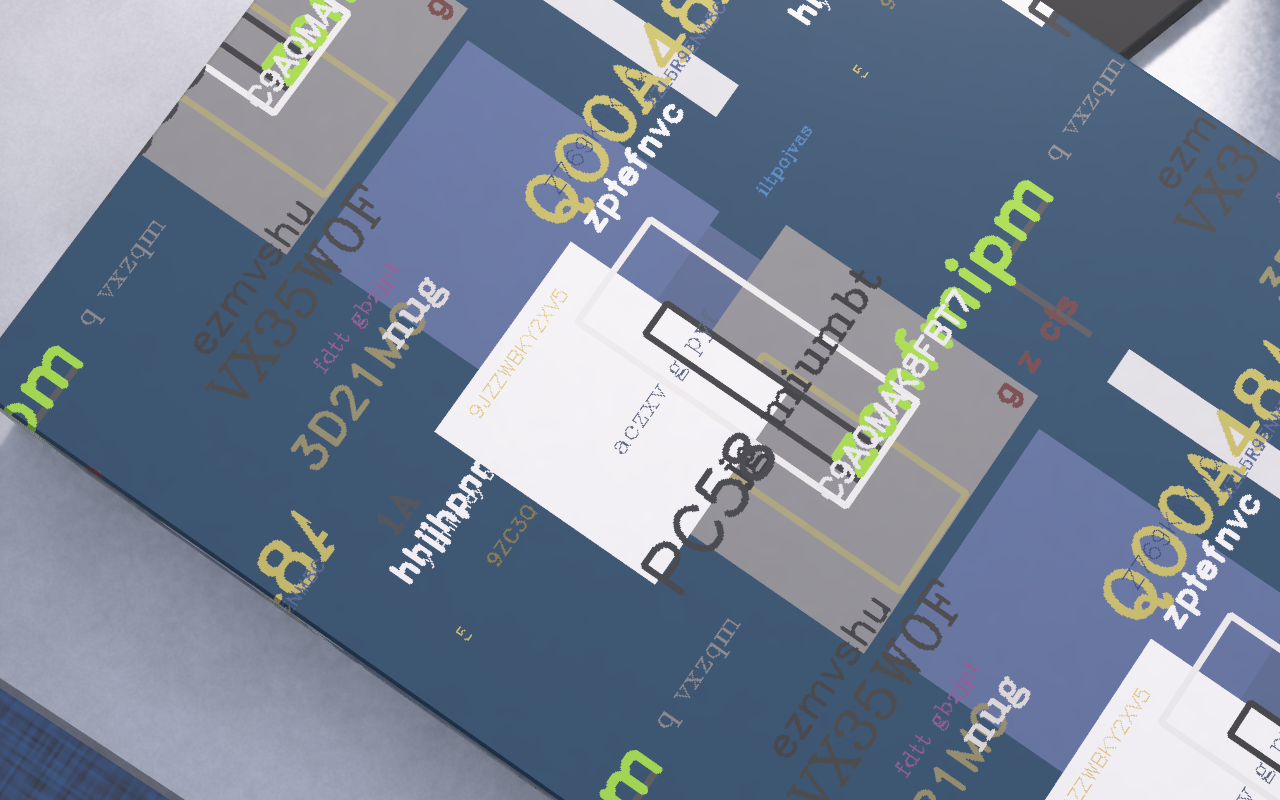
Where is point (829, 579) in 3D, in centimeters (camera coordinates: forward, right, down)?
(57.1, 4.0, 3.8)

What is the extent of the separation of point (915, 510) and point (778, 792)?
67 mm

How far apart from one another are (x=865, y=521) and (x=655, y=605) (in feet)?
0.158

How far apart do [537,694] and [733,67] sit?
0.469ft

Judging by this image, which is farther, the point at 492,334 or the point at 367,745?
the point at 367,745

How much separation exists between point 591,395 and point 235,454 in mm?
77

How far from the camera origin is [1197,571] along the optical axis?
574 millimetres

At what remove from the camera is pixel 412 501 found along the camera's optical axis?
1.873ft

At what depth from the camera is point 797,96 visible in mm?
589

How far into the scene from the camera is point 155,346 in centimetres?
57.5

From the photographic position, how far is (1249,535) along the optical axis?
575 mm

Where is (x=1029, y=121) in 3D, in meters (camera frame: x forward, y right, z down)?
(0.589, 0.085, -0.061)

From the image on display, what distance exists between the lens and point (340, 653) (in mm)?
619

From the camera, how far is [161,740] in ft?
2.015

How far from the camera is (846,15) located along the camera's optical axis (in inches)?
23.31

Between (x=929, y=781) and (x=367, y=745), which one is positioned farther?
(x=367, y=745)

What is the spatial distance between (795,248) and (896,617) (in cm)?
8.2

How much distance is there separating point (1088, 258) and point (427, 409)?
14.7 centimetres

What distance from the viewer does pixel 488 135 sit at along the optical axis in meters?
0.585

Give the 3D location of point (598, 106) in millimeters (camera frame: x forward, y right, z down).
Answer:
(587, -9, -64)
